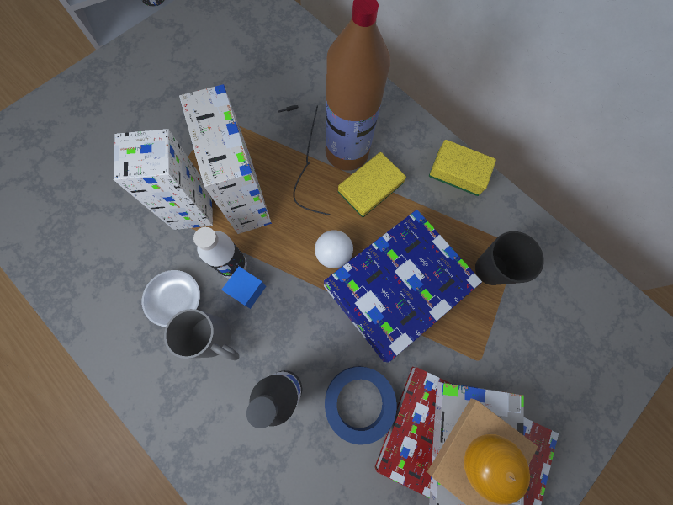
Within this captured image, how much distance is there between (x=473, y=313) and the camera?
24.88 inches

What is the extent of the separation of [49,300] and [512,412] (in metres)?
0.781

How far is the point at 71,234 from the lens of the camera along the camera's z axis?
64.3cm

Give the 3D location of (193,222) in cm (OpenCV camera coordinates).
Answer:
(-25.4, -5.3, 63.1)

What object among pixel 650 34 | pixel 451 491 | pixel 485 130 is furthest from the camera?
pixel 485 130

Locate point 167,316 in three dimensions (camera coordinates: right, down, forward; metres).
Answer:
(-0.288, 0.108, 0.606)

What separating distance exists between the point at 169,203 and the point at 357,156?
0.330m

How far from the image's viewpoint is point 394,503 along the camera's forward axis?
548mm

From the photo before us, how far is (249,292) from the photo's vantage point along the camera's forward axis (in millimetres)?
580

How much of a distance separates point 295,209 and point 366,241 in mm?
147

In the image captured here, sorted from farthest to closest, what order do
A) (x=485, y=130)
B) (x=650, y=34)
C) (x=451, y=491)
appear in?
(x=485, y=130)
(x=650, y=34)
(x=451, y=491)

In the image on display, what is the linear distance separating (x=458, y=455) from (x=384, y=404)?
0.123 metres

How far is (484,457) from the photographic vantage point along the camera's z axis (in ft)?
1.456

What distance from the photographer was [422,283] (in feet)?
1.920

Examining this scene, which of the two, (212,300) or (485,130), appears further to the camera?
(485,130)

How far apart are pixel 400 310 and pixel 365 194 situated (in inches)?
8.88

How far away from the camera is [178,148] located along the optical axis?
0.518 meters

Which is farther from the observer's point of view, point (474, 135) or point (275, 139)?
point (474, 135)

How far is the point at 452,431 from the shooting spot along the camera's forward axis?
52.5 centimetres

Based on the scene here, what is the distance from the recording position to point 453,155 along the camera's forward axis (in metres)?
0.675

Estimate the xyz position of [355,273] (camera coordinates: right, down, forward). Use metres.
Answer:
(0.031, 0.035, 0.585)

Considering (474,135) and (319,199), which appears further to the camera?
(474,135)

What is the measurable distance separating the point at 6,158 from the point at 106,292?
34.4 cm
